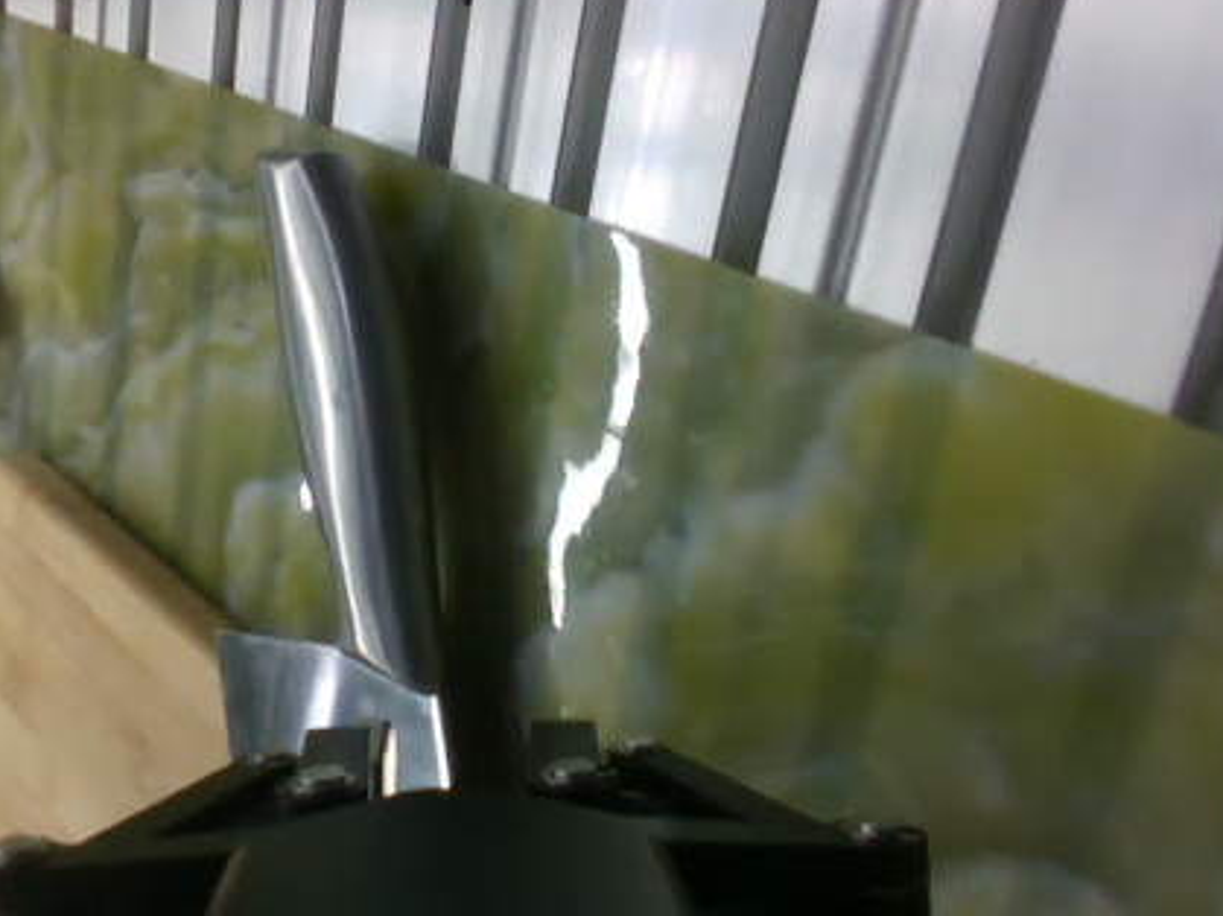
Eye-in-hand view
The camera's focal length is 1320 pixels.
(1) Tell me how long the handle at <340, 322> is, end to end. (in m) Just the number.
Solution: 0.113
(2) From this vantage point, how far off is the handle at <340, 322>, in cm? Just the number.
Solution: 27.5
